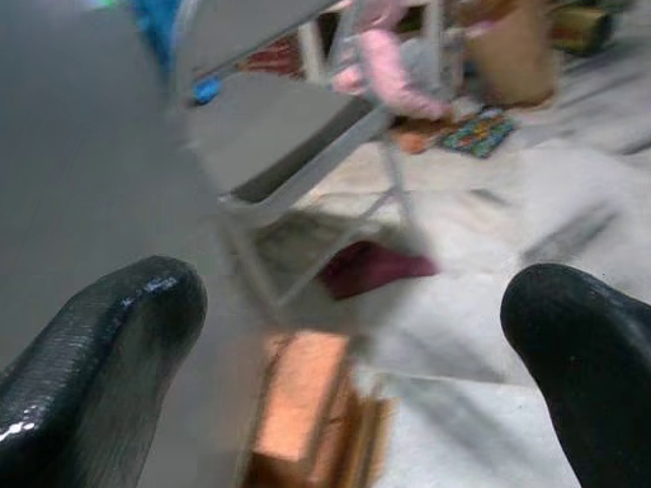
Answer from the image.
Input: Depth comparison between pixel 626,246 and pixel 404,449: which is farther?
Options: pixel 404,449 | pixel 626,246
Output: pixel 626,246
Input: Could you estimate how far pixel 374,459 is from the camera?
Options: 82 cm | 43 cm
Output: 82 cm
Input: Which has the larger depth value, pixel 612,413 or pixel 467,385?
Options: pixel 467,385 | pixel 612,413
Output: pixel 467,385
Input: what is distance between pixel 374,459 and pixel 404,449
Options: 3 cm | 1 cm | 2 cm | 5 cm
Output: 5 cm
Input: Depth to pixel 493,410, please.
Options: 86 cm | 39 cm
Output: 86 cm
Input: Compute the depth of pixel 92,402 in camera coordinates.
Options: 4 cm | 6 cm
Output: 6 cm
Input: how far apart pixel 493,410 and pixel 612,413
Options: 131 cm | 86 cm
Output: 86 cm
